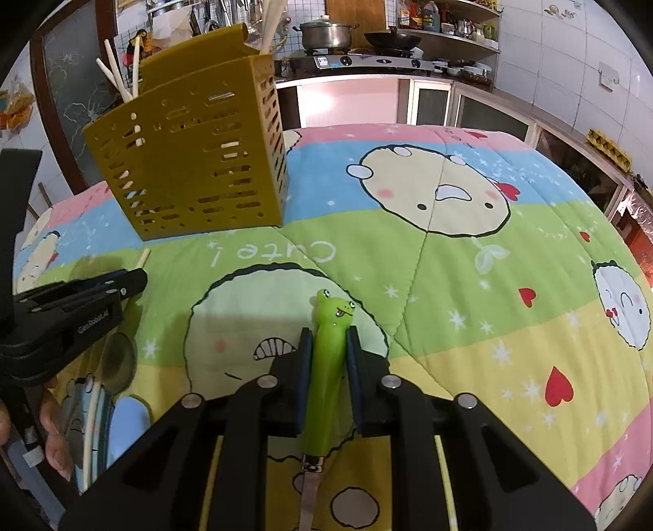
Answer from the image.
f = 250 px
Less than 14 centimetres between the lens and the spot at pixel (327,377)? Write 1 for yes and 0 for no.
1
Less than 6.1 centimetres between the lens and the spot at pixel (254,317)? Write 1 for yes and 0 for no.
0
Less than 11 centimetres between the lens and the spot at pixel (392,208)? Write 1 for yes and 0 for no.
0
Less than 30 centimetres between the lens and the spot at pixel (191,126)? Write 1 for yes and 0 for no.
1
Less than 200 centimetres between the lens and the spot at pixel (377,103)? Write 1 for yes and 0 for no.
1
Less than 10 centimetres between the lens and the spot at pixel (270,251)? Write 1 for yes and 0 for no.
0
